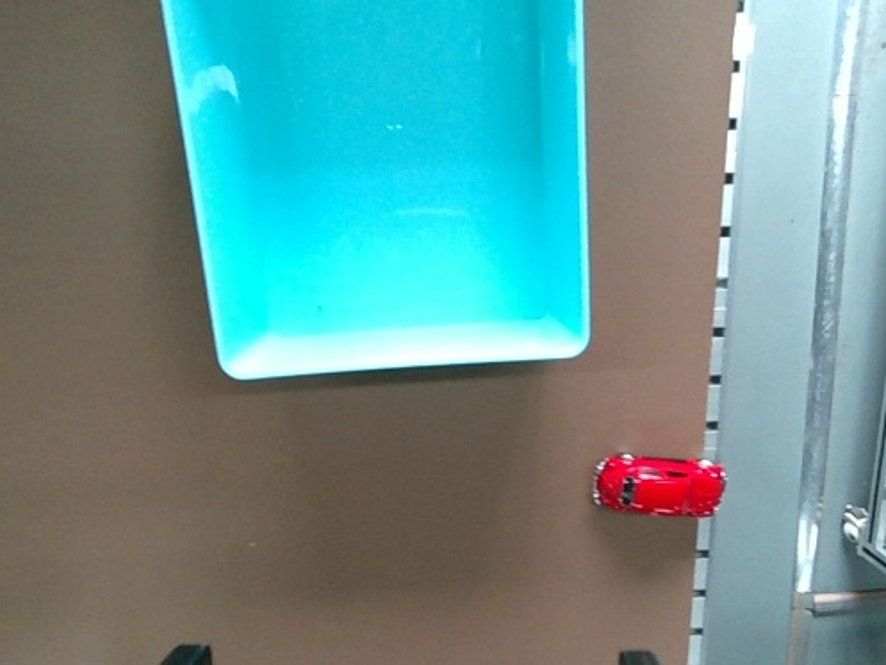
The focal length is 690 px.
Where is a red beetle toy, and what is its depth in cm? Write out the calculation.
Pixel: (631, 484)
Edges: (595, 481), (723, 490)
Apparent span = √((723 - 595)² + (490 - 481)²) = 128 px
True span ≈ 10.6 cm
Depth = focal length × true span / apparent span = 690 × 10.6 / 128 = 57.1 cm
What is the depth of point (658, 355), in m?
0.563
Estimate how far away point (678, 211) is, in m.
0.533
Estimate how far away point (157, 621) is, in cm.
60.8
